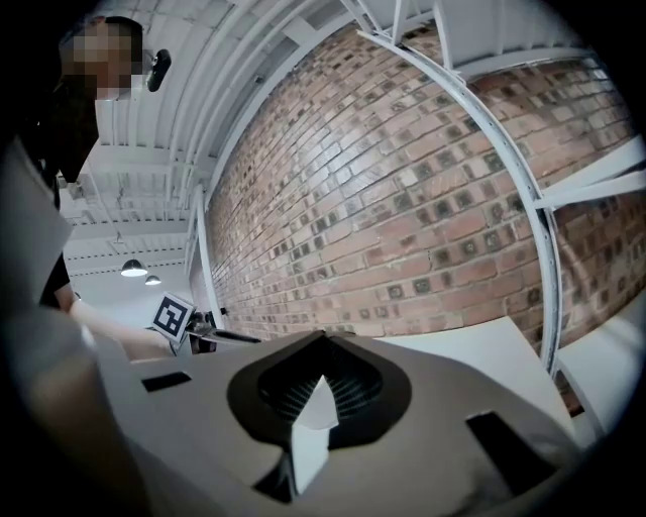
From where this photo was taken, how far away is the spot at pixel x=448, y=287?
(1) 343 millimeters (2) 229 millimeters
(1) 343 millimeters
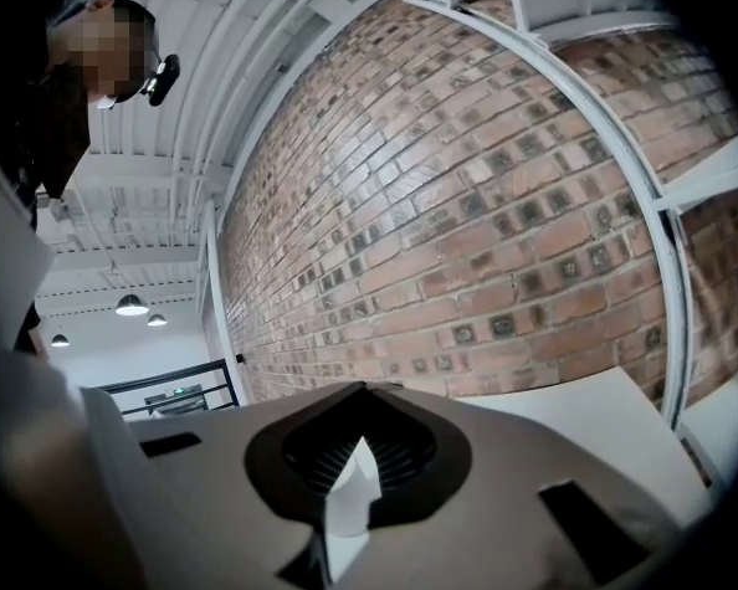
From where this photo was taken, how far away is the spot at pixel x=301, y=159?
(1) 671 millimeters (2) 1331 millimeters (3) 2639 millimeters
(1) 671 millimeters
